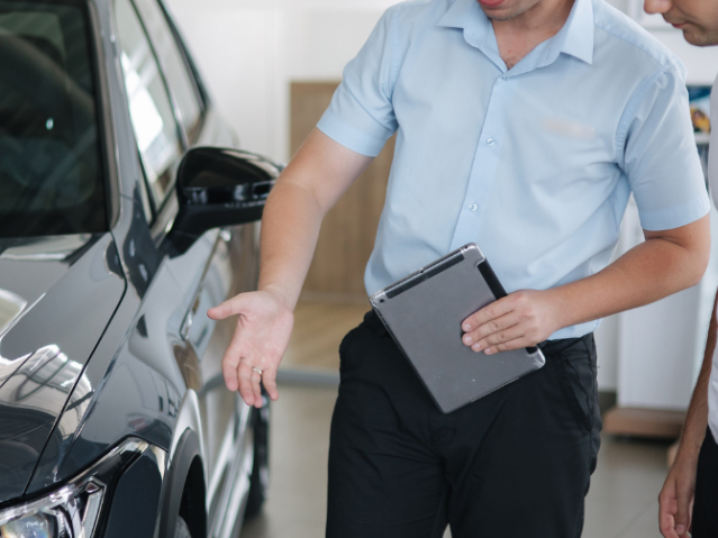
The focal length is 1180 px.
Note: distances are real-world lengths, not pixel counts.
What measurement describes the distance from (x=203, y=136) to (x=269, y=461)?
1050 millimetres

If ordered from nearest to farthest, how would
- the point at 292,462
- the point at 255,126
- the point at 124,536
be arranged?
the point at 124,536
the point at 292,462
the point at 255,126

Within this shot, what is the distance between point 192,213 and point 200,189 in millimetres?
48

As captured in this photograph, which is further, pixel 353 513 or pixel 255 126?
pixel 255 126

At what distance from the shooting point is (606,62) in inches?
64.2

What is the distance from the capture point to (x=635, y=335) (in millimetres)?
4359

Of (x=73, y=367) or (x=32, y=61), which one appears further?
(x=32, y=61)

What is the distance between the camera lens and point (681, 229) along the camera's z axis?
164cm

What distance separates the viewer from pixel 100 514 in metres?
1.42

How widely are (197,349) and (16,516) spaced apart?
0.71m

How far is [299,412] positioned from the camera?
15.4ft

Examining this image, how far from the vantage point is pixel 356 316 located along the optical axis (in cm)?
609

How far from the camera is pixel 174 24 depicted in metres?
3.24

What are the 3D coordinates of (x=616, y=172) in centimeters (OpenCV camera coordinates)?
(36, -13, 167)

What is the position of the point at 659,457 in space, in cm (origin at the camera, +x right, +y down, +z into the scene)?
(104, 66, 418)

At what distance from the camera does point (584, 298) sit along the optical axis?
159cm

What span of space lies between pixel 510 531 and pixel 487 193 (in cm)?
47

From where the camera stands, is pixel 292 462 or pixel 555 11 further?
pixel 292 462

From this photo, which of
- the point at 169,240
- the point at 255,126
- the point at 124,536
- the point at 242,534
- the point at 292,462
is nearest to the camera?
the point at 124,536

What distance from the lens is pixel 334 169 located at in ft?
5.71

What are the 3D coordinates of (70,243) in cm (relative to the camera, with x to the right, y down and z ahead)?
(-48, -4, 192)

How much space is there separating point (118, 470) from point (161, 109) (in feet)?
4.23

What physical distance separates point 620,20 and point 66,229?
96cm
